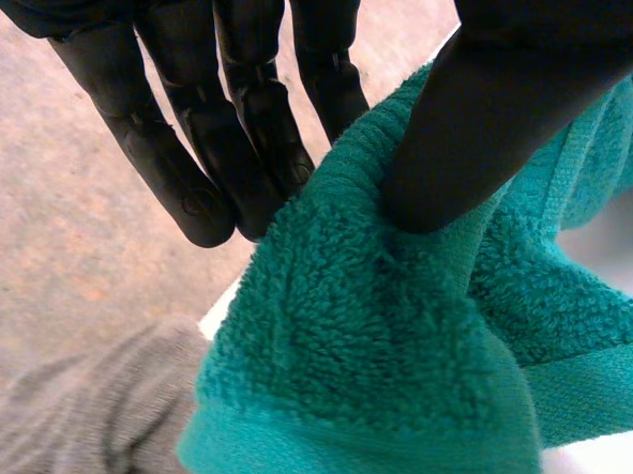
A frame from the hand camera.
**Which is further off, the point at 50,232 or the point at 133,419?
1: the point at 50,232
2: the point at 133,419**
1

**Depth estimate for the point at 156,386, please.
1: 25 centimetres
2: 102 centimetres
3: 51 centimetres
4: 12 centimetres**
1

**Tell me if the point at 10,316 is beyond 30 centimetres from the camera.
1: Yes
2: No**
1

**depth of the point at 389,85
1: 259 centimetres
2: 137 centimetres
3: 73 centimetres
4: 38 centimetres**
3

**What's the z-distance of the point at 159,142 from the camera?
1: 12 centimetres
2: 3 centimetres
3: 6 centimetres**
1

